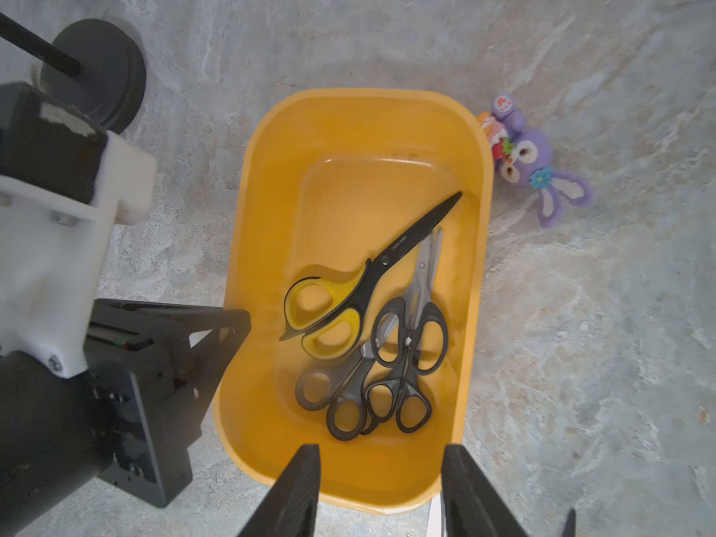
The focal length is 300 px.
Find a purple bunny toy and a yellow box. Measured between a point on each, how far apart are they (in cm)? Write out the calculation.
Purple bunny toy: pixel (520, 147), depth ≈ 21.3 cm
Yellow box: pixel (355, 158), depth ≈ 26.3 cm
Gap across the image ≈ 12.1 cm
Depth gap = 26.3 - 21.3 = 5.0 cm
Distance = sqrt(gap across the image^2 + depth gap^2) = sqrt(12.1^2 + 5.0^2) = 13.1 cm
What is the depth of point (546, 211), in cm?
22.1
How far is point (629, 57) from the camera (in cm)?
23.3
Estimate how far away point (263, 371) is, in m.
0.248
